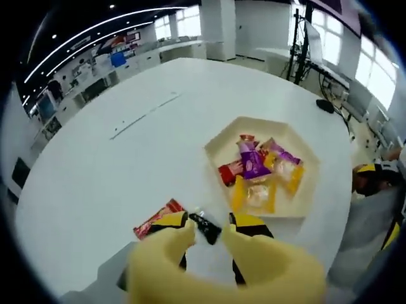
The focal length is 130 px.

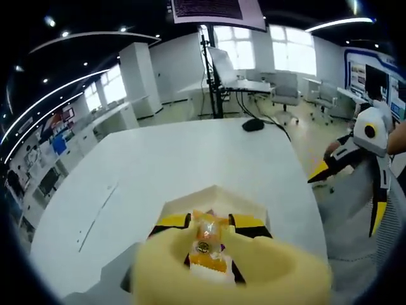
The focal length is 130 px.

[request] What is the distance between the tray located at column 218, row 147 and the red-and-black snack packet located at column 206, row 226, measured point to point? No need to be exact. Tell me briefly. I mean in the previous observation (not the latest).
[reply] Approximately 136 mm.
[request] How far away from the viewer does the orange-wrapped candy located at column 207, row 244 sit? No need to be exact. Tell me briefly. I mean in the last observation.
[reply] It's 110 mm away.
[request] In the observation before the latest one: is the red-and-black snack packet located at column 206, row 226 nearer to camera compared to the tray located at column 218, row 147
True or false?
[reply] True
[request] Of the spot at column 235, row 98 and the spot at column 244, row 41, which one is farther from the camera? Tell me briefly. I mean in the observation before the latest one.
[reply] I think the spot at column 244, row 41.
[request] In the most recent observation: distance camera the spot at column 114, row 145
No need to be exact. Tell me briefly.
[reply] The camera is 641 mm from the spot at column 114, row 145.
